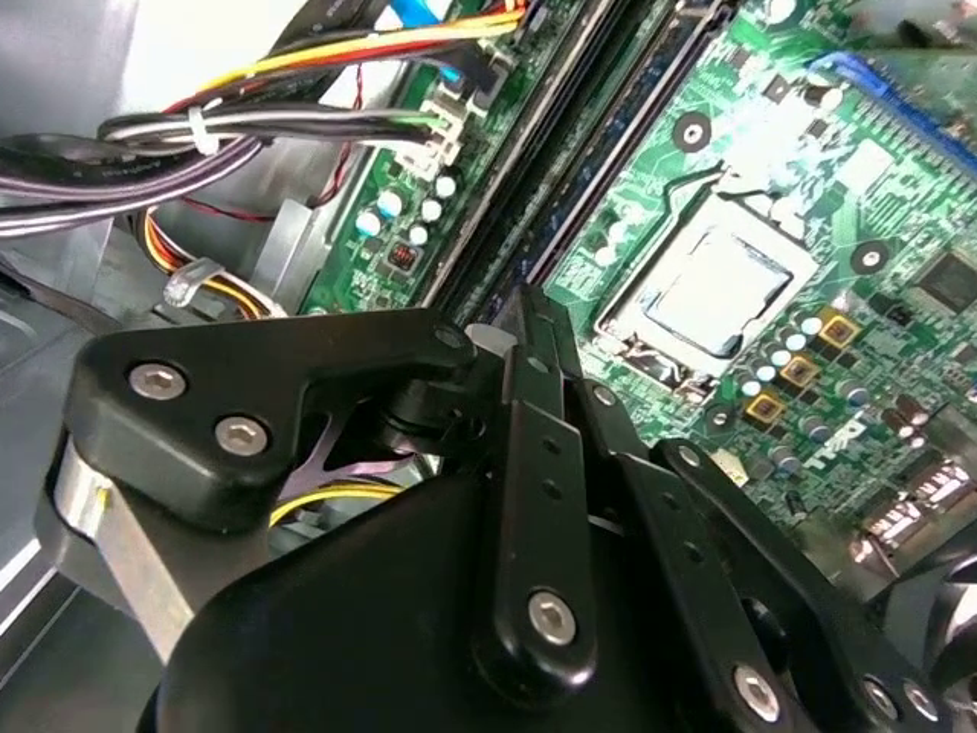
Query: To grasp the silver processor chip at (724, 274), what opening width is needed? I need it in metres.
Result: Approx. 0.065 metres.
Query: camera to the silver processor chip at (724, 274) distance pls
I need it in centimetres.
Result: Approx. 19.9 centimetres.
